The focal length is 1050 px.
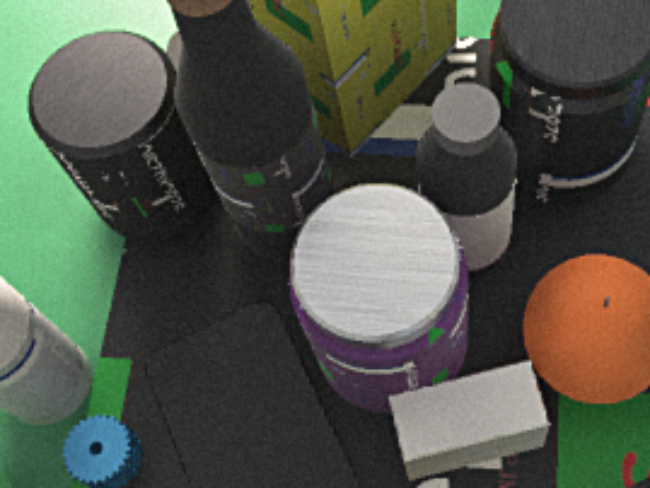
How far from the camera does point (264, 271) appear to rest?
0.592m

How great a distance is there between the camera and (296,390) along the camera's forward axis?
0.554 metres

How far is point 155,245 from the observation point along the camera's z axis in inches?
23.87

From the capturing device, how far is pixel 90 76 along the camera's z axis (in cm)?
52.4

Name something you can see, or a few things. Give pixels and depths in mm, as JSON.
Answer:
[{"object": "jar", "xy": [380, 293], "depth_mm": 450}, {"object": "bottle", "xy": [469, 172], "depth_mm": 469}, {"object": "block", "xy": [469, 419], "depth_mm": 495}]

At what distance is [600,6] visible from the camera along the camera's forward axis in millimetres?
483
